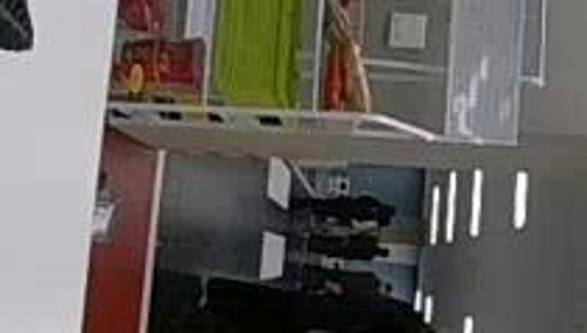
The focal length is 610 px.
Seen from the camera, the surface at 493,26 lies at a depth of 1.71 m.
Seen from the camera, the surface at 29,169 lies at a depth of 0.45 m.
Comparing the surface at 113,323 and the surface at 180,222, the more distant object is the surface at 180,222.
